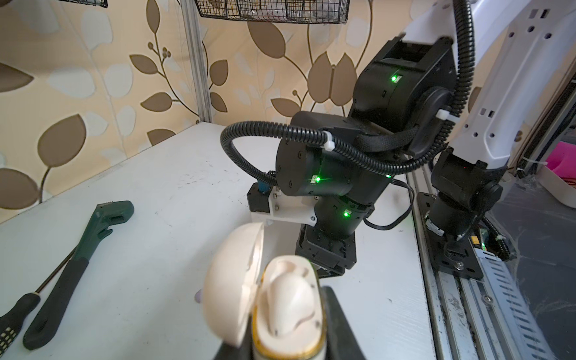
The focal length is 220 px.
Question: Is the camera closer to pixel column 357, row 66 than to the cream charging case near column 283, row 318? Write 1 for yes and 0 for no.
Answer: 0

Question: In three-dimensional space, how far apart are pixel column 78, row 6 and the cream charging case near column 283, row 318? Reply in plain English.
Answer: Between pixel column 78, row 6 and the cream charging case near column 283, row 318, the distance is 69.1 centimeters.

Question: How far back is pixel column 256, row 55 relative to pixel column 301, row 324, as seen by the camera? Reply in plain English.
Answer: Measured from the camera, pixel column 256, row 55 sits behind pixel column 301, row 324 by 63.6 centimeters.

Question: I want to know how far pixel column 78, row 6 is from the camera. Reply in plain English.
Answer: The camera's distance to pixel column 78, row 6 comes out to 45.1 centimeters.

Question: How far are pixel column 411, row 244 and pixel column 310, row 104 from each other? Reply in plain English.
Answer: Pixel column 310, row 104 lies at a distance from pixel column 411, row 244 of about 49.1 centimeters.

